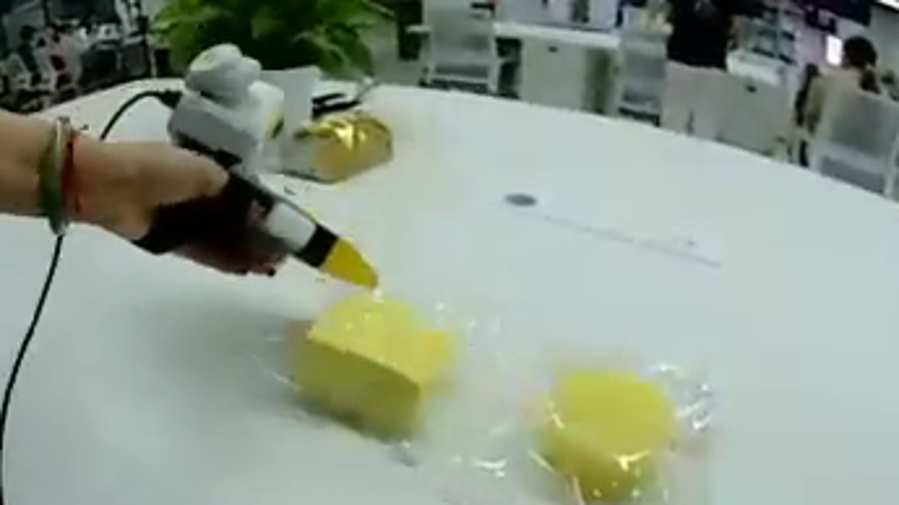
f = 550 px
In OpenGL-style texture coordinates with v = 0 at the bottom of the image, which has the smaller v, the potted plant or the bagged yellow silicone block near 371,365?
The bagged yellow silicone block
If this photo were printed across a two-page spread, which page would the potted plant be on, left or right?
Left
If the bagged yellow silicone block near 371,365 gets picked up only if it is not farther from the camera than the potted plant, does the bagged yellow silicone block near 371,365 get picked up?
Yes
